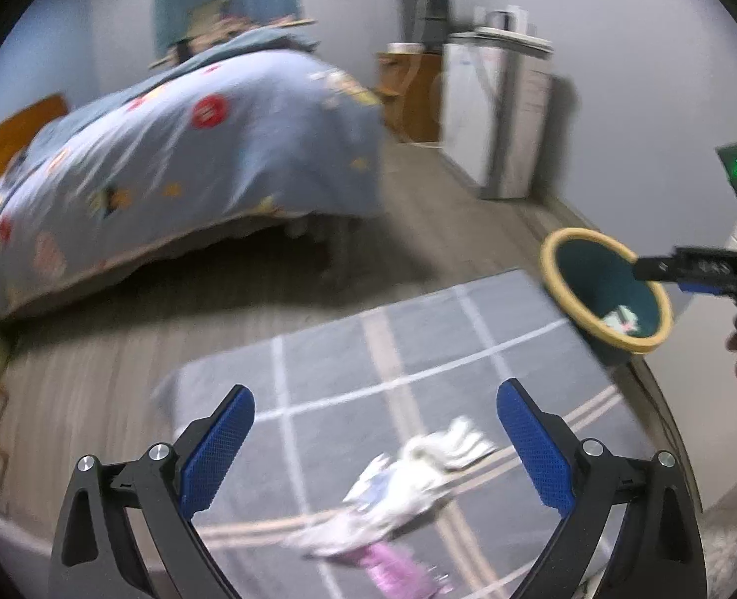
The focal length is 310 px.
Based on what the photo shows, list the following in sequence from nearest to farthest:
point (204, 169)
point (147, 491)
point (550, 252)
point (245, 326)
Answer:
point (147, 491) < point (550, 252) < point (204, 169) < point (245, 326)

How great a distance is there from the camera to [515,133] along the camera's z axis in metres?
0.839

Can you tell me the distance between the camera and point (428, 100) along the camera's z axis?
4.200ft

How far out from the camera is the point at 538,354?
32.9 centimetres

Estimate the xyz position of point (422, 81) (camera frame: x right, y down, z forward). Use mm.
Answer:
(255, -1067, 1198)

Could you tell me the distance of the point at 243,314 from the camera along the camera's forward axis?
2.289 feet

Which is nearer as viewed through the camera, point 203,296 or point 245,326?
point 245,326

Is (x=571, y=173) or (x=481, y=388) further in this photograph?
(x=571, y=173)

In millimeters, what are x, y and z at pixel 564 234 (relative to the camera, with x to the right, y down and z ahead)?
(336, -114, 439)

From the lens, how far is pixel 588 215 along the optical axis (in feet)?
2.647

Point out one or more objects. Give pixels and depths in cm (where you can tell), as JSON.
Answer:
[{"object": "bin", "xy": [555, 271], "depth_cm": 37.7}, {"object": "grey checked rug", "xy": [337, 360], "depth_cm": 34.4}, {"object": "crumpled white wrapper", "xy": [417, 479], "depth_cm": 22.8}, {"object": "white cabinet", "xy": [489, 118], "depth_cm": 80.6}, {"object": "pink scrap", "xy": [402, 573]}, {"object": "bed", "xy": [179, 162], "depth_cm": 50.0}]

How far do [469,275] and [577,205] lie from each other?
0.543m

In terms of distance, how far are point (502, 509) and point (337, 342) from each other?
0.262 metres

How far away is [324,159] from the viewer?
0.545m

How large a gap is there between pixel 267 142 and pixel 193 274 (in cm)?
49.8

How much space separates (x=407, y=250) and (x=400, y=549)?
2.390 feet

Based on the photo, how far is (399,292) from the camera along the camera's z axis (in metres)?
0.729

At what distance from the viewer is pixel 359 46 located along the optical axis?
2.184m
